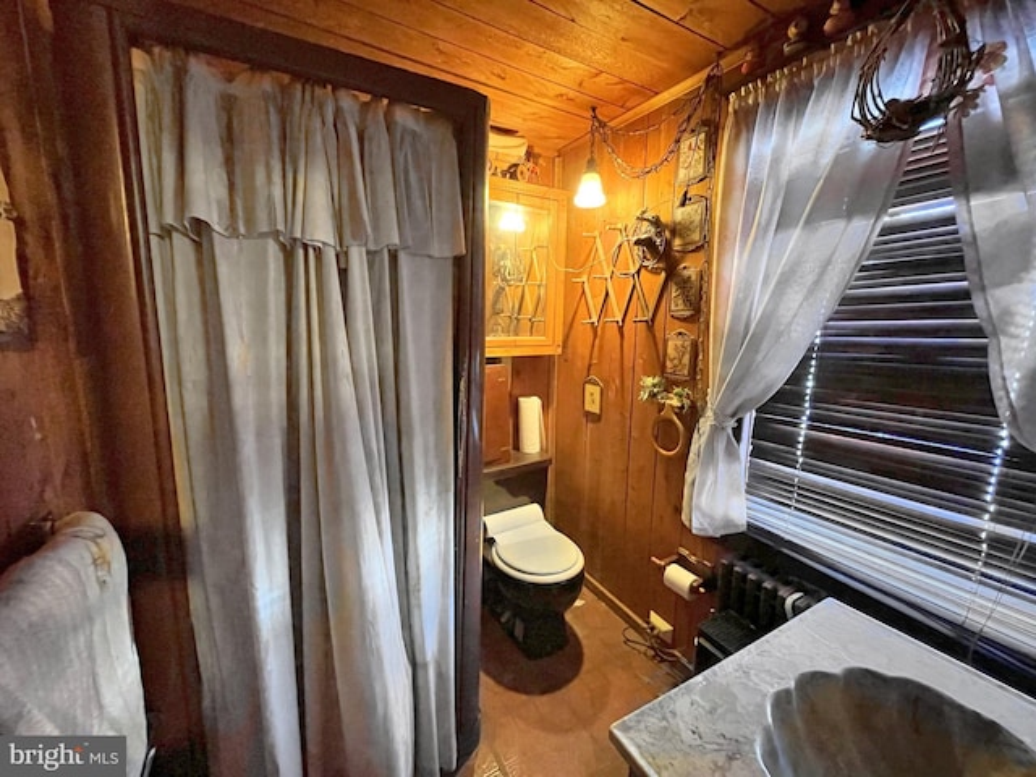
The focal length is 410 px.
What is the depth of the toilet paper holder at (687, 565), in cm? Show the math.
Edges: (662, 581), (712, 563)
Physical size ≈ 21.9 cm
Apparent size = √((712 - 662)² + (581 - 563)²) = 53 px
Distance = focal length · physical size / apparent size = 410 · 21.9 / 53 = 169.4 cm
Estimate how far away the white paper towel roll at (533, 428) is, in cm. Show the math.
Edges: (529, 396), (532, 454)
Physical size ≈ 34.4 cm
Apparent size = √((532 - 529)² + (454 - 396)²) = 58 px
Distance = focal length · physical size / apparent size = 410 · 34.4 / 58 = 243.2 cm
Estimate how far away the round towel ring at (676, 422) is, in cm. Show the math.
Edges: (669, 404), (669, 457)
Physical size ≈ 22.4 cm
Apparent size = 457 - 404 = 53 px
Distance = focal length · physical size / apparent size = 410 · 22.4 / 53 = 173.3 cm
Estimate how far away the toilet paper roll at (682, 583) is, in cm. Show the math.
Edges: (664, 568), (702, 591)
Physical size ≈ 18.1 cm
Apparent size = √((702 - 664)² + (591 - 568)²) = 44 px
Distance = focal length · physical size / apparent size = 410 · 18.1 / 44 = 168.7 cm
